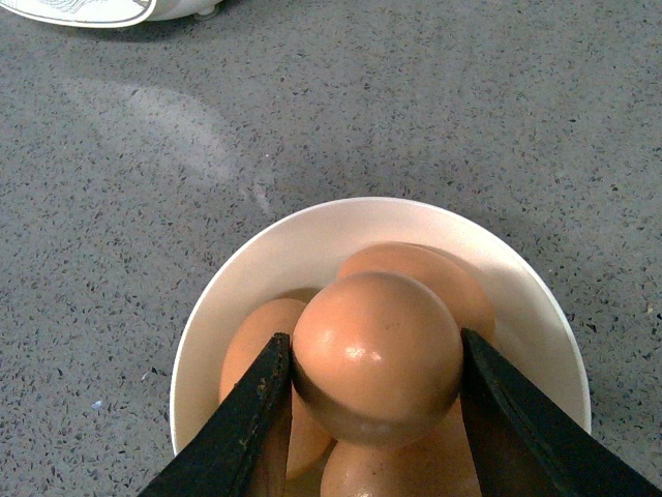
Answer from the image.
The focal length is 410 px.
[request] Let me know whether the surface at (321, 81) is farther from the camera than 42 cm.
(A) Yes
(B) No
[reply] B
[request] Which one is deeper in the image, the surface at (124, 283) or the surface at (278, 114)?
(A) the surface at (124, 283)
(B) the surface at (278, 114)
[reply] B
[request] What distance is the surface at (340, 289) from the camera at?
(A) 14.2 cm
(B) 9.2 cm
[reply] B
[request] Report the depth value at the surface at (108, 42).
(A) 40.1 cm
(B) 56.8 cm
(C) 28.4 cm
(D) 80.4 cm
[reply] C
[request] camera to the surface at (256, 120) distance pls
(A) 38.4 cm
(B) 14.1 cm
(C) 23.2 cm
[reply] C
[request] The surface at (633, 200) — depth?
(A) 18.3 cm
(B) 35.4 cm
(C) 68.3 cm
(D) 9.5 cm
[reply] A
